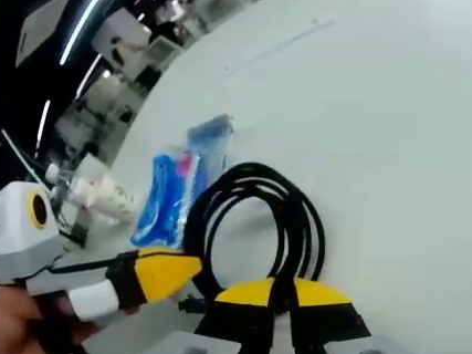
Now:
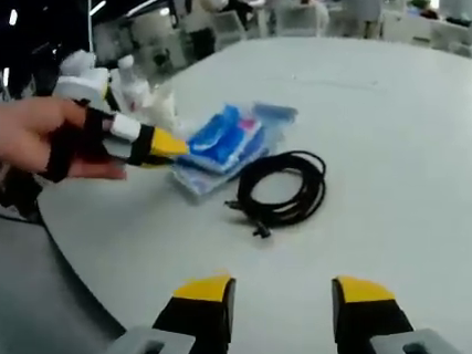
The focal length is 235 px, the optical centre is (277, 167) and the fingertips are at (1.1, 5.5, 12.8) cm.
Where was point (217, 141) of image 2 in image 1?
[158, 211]
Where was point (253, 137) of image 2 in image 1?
[195, 179]
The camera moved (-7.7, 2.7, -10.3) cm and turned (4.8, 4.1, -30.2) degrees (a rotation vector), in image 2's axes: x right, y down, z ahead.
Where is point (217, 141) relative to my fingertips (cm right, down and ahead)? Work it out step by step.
In image 1: (158, 211)
Lens distortion: too large to triangulate
Estimated depth ≈ 32.8 cm
Right of the camera ≈ -8.7 cm
Down from the camera ≈ -3.8 cm
From the fingertips = (right, down, depth) - fingertips = (-8.7, -3.8, 32.8) - (1.1, 5.5, 12.8) = (-9.8, -9.3, 20.0) cm
Is that point where the fingertips would close? no
